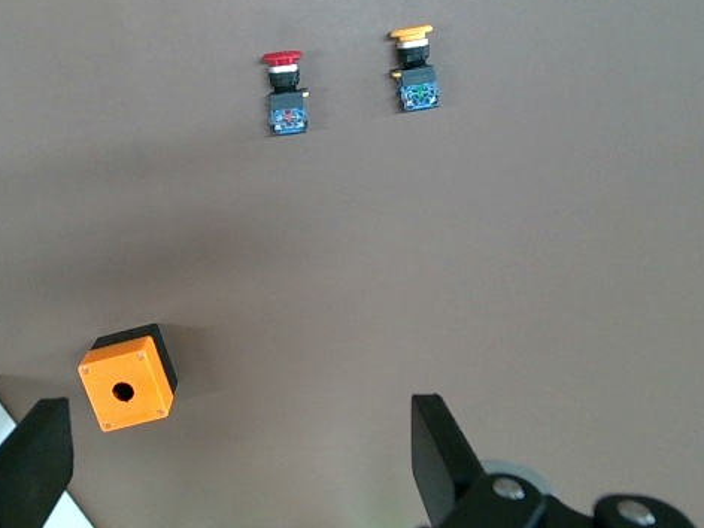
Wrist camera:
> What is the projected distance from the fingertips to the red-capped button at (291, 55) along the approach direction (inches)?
Roughly 15.4 in ahead of the tips.
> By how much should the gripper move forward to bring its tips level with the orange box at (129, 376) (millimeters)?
About 394 mm along the axis.
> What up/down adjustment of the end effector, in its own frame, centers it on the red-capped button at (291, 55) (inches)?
Go 5.7 in up.
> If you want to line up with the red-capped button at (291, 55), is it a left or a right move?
It's right for the red-capped button at (291, 55).
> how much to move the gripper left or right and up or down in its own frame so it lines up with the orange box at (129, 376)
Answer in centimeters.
It's 13.5 cm left and 16.6 cm down in the gripper's frame.
